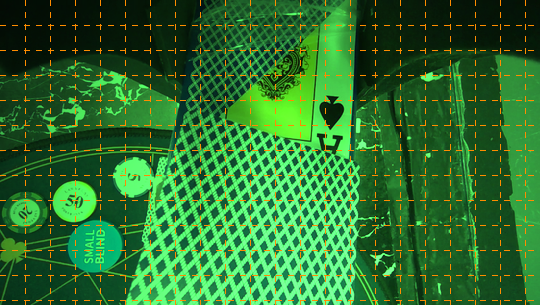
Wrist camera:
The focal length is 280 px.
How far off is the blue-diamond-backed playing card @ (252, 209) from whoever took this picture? Somewhere near 0.092 meters.
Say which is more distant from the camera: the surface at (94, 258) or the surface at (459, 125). Probably the surface at (459, 125).
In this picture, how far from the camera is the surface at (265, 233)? I'd say 0.093 meters.
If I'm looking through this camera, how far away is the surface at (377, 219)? 0.301 meters from the camera.
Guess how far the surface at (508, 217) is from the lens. The surface at (508, 217) sits about 0.313 meters away.
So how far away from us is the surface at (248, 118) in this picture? 0.096 meters or so.
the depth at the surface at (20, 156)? Approximately 0.266 meters.
